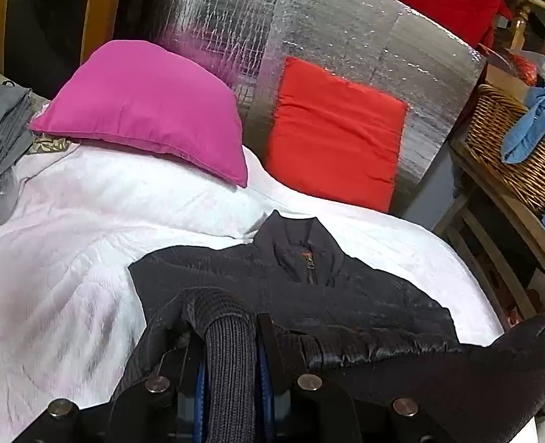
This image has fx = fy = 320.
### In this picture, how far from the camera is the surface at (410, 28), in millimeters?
738

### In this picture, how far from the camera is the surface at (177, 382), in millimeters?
74

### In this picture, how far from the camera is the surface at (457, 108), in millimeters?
852

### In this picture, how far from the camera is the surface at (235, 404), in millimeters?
77

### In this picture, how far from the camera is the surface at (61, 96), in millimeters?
412

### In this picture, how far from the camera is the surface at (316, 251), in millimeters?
530

